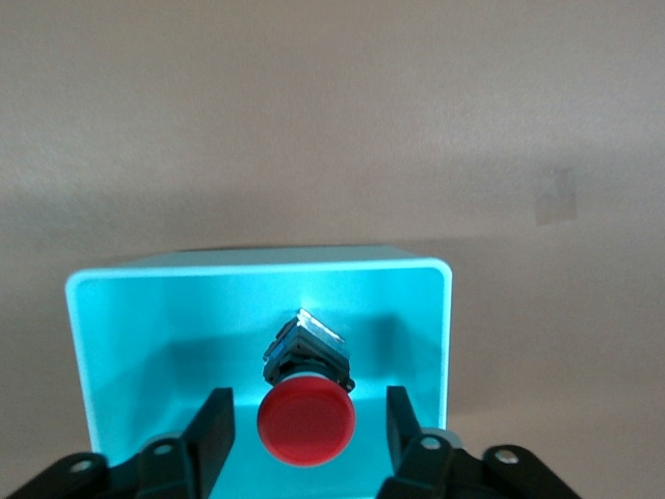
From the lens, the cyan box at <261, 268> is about 147 mm away.
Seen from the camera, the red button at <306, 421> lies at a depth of 147 mm.
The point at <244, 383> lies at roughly 226 mm from the camera.
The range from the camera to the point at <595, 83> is 208 mm.
